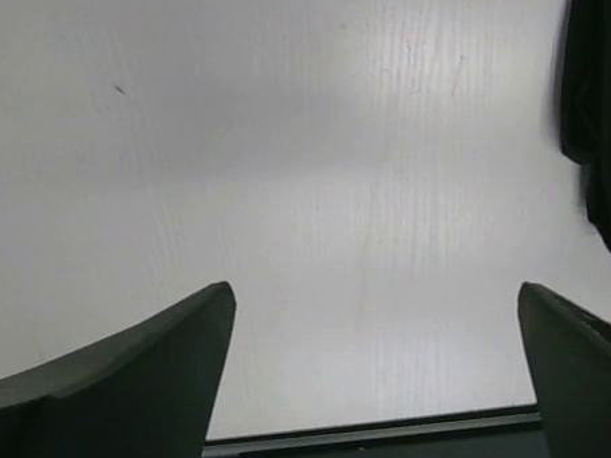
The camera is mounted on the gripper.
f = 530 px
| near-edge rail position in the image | (377, 430) |
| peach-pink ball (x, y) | Not in this picture. |
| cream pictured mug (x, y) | Not in the image. |
